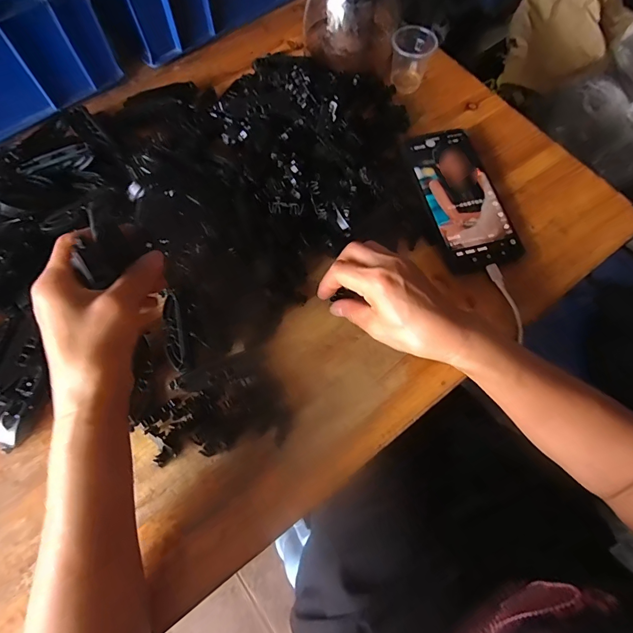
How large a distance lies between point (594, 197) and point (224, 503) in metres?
0.467

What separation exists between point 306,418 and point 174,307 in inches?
5.96

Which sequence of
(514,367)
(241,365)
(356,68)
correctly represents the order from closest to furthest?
1. (514,367)
2. (241,365)
3. (356,68)

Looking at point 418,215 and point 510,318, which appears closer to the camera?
point 510,318

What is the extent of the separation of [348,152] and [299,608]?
1.532ft

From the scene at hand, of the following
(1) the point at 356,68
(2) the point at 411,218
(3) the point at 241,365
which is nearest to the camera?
(3) the point at 241,365

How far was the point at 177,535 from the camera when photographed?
29.8 cm

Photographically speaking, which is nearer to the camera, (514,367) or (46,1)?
(514,367)

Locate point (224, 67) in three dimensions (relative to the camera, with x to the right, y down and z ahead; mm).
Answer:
(-116, -314, 484)

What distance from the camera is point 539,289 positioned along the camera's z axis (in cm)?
37.1

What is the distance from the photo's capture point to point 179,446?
0.315 meters

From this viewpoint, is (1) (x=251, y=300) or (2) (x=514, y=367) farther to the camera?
(1) (x=251, y=300)

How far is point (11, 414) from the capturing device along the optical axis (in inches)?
12.38

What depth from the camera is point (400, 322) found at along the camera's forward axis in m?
0.292

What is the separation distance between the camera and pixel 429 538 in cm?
36.1

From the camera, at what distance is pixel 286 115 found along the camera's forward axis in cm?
38.8

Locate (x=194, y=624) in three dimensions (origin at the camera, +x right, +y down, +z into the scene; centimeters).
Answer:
(-27.6, 69.9, 91.0)

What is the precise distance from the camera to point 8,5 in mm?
351

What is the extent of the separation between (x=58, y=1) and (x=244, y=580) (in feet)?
3.593

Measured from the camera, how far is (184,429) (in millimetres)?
319

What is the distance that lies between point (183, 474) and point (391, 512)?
0.198m

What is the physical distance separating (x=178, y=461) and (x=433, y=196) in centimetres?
34.0

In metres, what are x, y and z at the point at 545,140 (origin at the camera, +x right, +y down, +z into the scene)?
(0.267, -0.205, 0.446)
